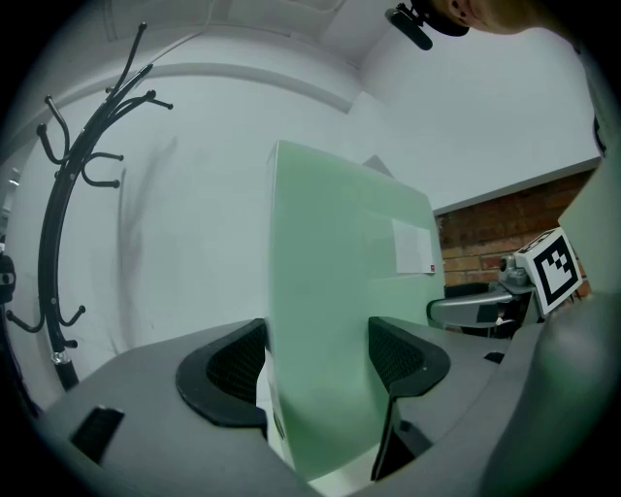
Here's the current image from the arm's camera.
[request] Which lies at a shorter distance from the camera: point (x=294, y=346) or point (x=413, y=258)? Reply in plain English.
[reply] When point (x=294, y=346) and point (x=413, y=258) are compared by distance to the camera, the closer is point (x=294, y=346).
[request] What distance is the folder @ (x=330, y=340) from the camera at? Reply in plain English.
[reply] Looking through the camera, the folder @ (x=330, y=340) is about 78 millimeters away.
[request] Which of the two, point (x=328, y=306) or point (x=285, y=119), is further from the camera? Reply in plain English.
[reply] Of point (x=328, y=306) and point (x=285, y=119), the more distant from the viewpoint is point (x=285, y=119).
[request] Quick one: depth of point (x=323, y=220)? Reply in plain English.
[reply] From the look of it, point (x=323, y=220) is 95 millimeters from the camera.
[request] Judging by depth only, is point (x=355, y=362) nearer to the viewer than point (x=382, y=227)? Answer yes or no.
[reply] yes
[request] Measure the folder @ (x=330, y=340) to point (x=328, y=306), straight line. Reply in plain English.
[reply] The segment joining the folder @ (x=330, y=340) and point (x=328, y=306) has a length of 21 millimeters.
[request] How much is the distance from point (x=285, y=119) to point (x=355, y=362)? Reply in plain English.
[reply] distance from point (x=285, y=119) to point (x=355, y=362) is roughly 796 millimeters
